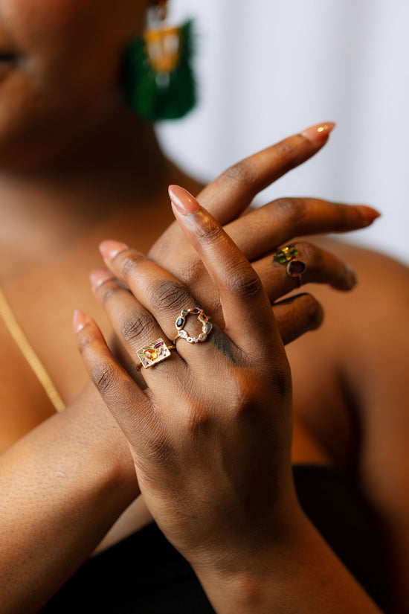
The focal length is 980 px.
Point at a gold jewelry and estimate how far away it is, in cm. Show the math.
Pixel: (291, 262)
Opposite edges: (282, 248), (302, 282)
Apparent size = √((302 - 282)² + (282 - 248)²) = 39 px
Actual size ≈ 1.8 cm
Depth = focal length × actual size / apparent size = 980 × 1.8 / 39 = 45.2 cm
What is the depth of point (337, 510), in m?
0.51
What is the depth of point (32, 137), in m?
0.51
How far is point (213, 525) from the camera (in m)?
0.42
